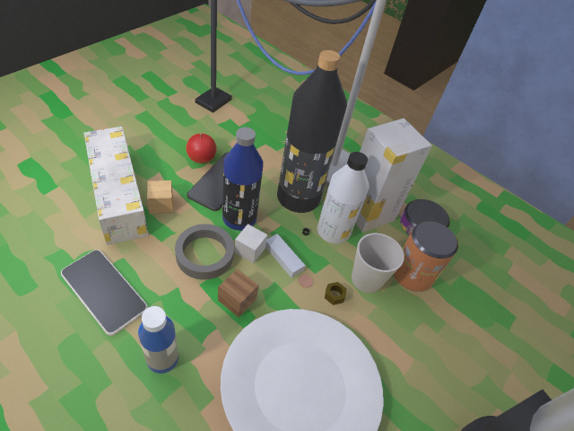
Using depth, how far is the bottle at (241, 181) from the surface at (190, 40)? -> 67.7 cm
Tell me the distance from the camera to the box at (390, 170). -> 74.5 cm
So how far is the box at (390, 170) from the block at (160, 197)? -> 40.4 cm
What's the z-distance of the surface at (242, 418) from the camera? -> 61.7 cm
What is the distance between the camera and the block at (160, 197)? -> 80.8 cm
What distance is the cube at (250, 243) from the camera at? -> 77.2 cm
